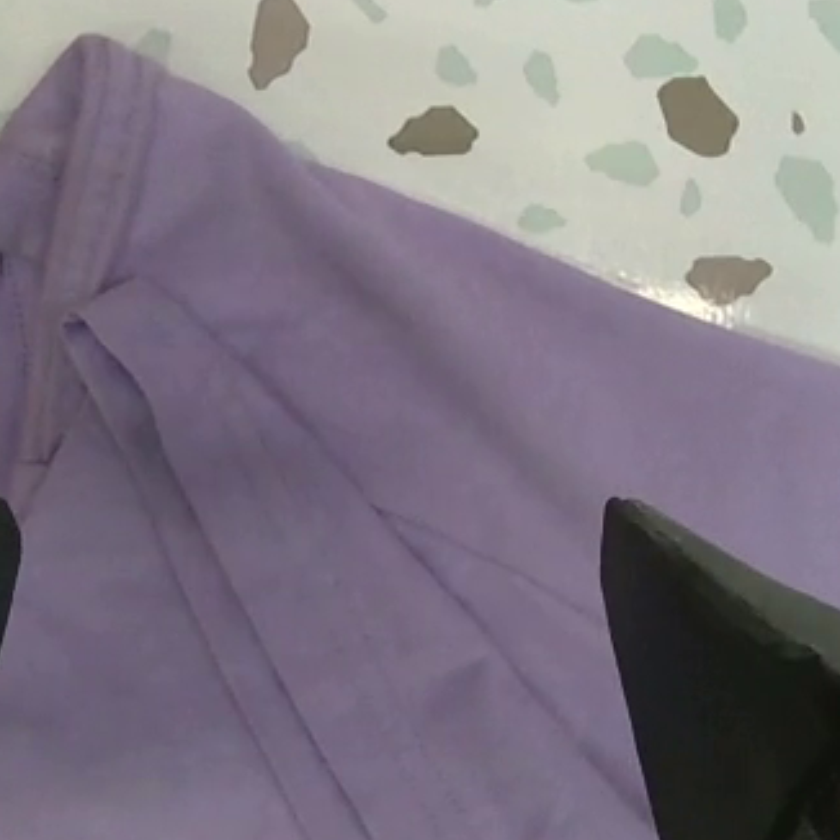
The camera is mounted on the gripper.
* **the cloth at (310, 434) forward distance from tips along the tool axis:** 2 in.
